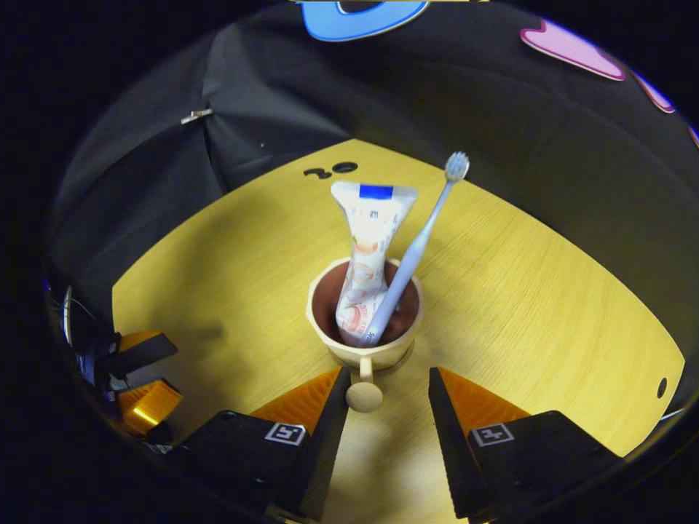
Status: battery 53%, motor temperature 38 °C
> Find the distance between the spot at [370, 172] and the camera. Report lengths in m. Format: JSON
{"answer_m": 0.447}
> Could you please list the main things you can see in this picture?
Cup, toothbrush, white tube, wooden table, gripper fingers, black fabric
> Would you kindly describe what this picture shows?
A wide-angle view looks down past a gripper's black and orange fingers at a cup holding a toothbrush and a white tube on a light wooden surface, with dark fabric behind.
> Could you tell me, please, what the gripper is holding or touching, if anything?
The gripper's fingers are open on either side of the cup's handle, and they don't appear to be holding anything.
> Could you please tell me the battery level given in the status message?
The battery level is 53%.
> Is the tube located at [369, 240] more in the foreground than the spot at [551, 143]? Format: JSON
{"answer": true}
